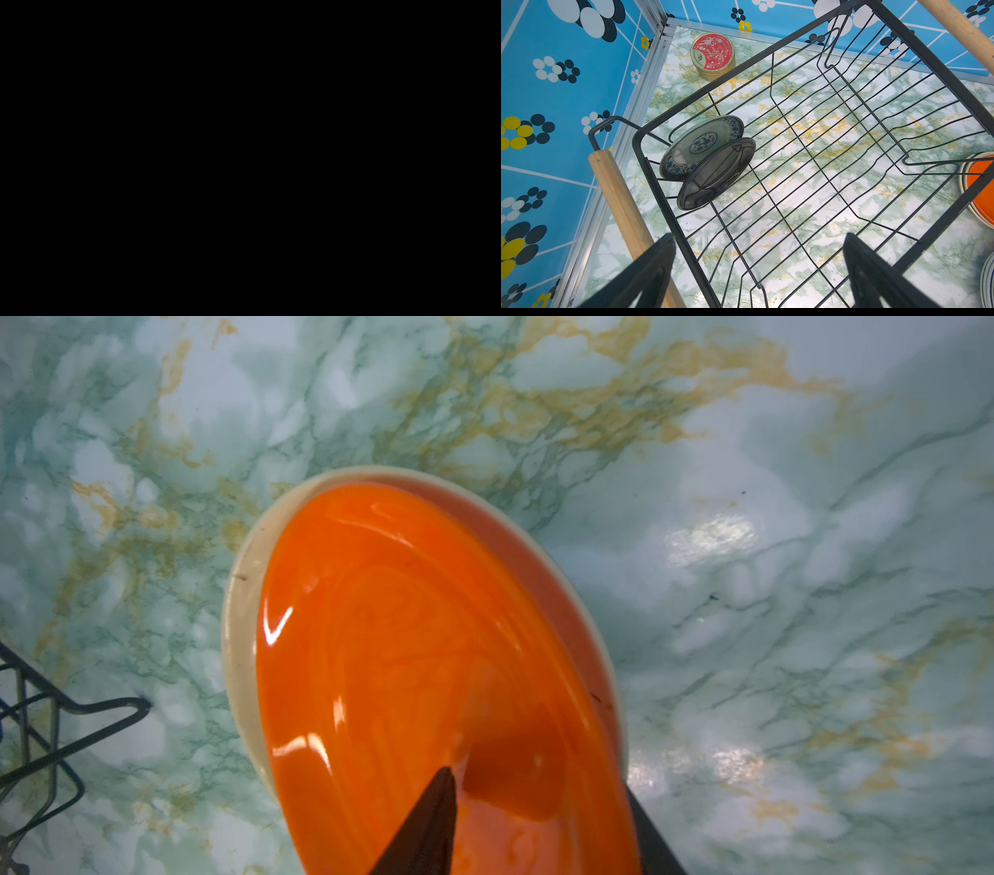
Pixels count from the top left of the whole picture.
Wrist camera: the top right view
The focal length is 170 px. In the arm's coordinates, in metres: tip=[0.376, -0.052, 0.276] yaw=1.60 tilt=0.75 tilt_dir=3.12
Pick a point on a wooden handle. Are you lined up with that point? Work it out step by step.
Wooden handle: at (618, 200)
Going straight down, the gripper lands at: (749, 209)
Offset right in the picture ≈ -0.126 m
Offset up in the picture ≈ 0.021 m
Picture right, in the arm's axes = (cos(yaw), sin(yaw)) = (cos(1.60), sin(1.60)) = (-0.029, 1.000)
Picture up, in the arm's axes = (-sin(yaw), cos(yaw)) = (-1.000, -0.029)
Move = offset right * picture right + offset up * picture up = -0.126 * (-0.029, 1.000) + 0.021 * (-1.000, -0.029) = (-0.017, -0.127) m
Target = tip + move = (0.376, -0.052) + (-0.017, -0.127) = (0.359, -0.179) m
Distance to move = sqrt((-0.017)^2 + (-0.127)^2) = 0.128 m
Lined up (within 0.02 m)? 0.128 >= 0.02, so no
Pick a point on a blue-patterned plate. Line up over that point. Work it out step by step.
Blue-patterned plate: at (698, 146)
Going straight down, the gripper lands at: (749, 209)
Offset right in the picture ≈ -0.090 m
Offset up in the picture ≈ 0.100 m
Picture right, in the arm's axes = (cos(yaw), sin(yaw)) = (cos(1.60), sin(1.60)) = (-0.029, 1.000)
Picture up, in the arm's axes = (-sin(yaw), cos(yaw)) = (-1.000, -0.029)
Move = offset right * picture right + offset up * picture up = -0.090 * (-0.029, 1.000) + 0.100 * (-1.000, -0.029) = (-0.097, -0.093) m
Target = tip + move = (0.376, -0.052) + (-0.097, -0.093) = (0.279, -0.145) m
Distance to move = sqrt((-0.097)^2 + (-0.093)^2) = 0.134 m
Lined up to begin with (within 0.02 m)? 0.134 >= 0.02, so no
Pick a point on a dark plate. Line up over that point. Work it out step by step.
Dark plate: at (716, 173)
Going straight down, the gripper lands at: (749, 209)
Offset right in the picture ≈ -0.058 m
Offset up in the picture ≈ 0.059 m
Picture right, in the arm's axes = (cos(yaw), sin(yaw)) = (cos(1.60), sin(1.60)) = (-0.029, 1.000)
Picture up, in the arm's axes = (-sin(yaw), cos(yaw)) = (-1.000, -0.029)
Move = offset right * picture right + offset up * picture up = -0.058 * (-0.029, 1.000) + 0.059 * (-1.000, -0.029) = (-0.057, -0.060) m
Target = tip + move = (0.376, -0.052) + (-0.057, -0.060) = (0.319, -0.112) m
Distance to move = sqrt((-0.057)^2 + (-0.060)^2) = 0.083 m
Lined up to begin with (within 0.02 m)? 0.083 >= 0.02, so no
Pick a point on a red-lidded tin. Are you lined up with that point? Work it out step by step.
Red-lidded tin: at (712, 54)
Going straight down, the gripper lands at: (749, 209)
Offset right in the picture ≈ -0.086 m
Offset up in the picture ≈ 0.311 m
Picture right, in the arm's axes = (cos(yaw), sin(yaw)) = (cos(1.60), sin(1.60)) = (-0.029, 1.000)
Picture up, in the arm's axes = (-sin(yaw), cos(yaw)) = (-1.000, -0.029)
Move = offset right * picture right + offset up * picture up = -0.086 * (-0.029, 1.000) + 0.311 * (-1.000, -0.029) = (-0.309, -0.095) m
Target = tip + move = (0.376, -0.052) + (-0.309, -0.095) = (0.067, -0.147) m
Distance to move = sqrt((-0.309)^2 + (-0.095)^2) = 0.323 m
Lined up (within 0.02 m)? 0.323 >= 0.02, so no
